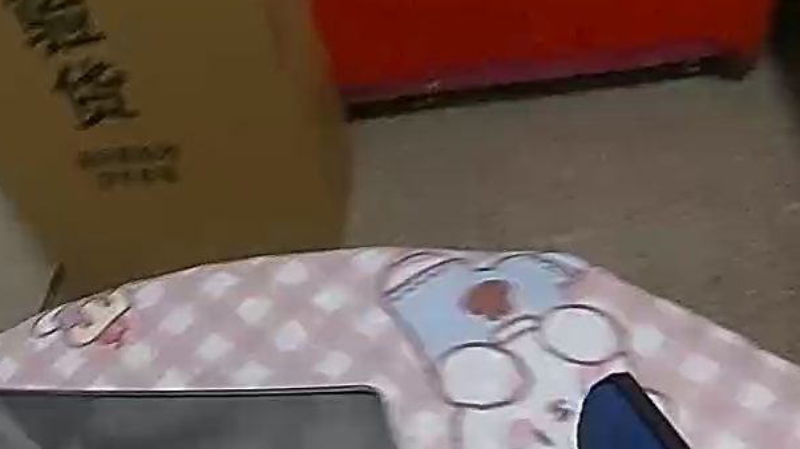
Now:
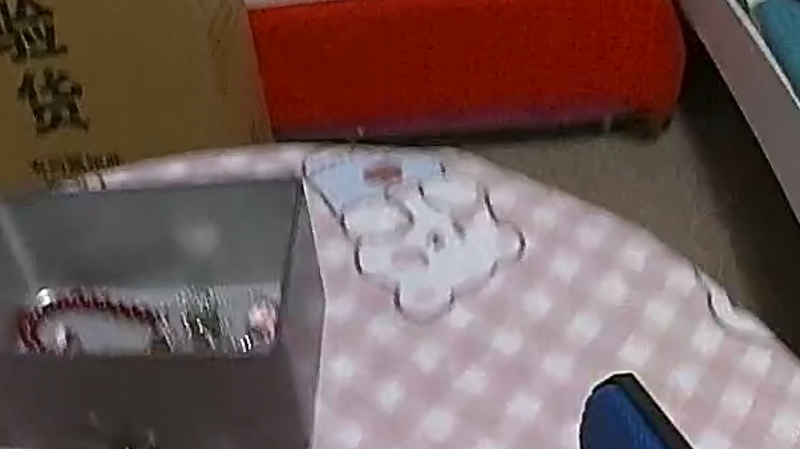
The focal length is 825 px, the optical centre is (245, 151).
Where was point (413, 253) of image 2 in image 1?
[530, 429]
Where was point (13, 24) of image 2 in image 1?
[41, 15]
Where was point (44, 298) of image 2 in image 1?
out of view
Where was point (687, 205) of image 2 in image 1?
[780, 148]
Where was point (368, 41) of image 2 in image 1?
out of view
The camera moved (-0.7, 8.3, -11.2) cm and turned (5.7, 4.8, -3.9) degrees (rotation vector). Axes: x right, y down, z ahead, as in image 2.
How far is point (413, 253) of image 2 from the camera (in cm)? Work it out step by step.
In image 1: (530, 429)
Lens distortion: too large to triangulate
Depth ~ 37.4 cm
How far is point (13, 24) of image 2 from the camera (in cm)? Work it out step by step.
In image 1: (41, 15)
Lens distortion: too large to triangulate
Depth ~ 106.0 cm
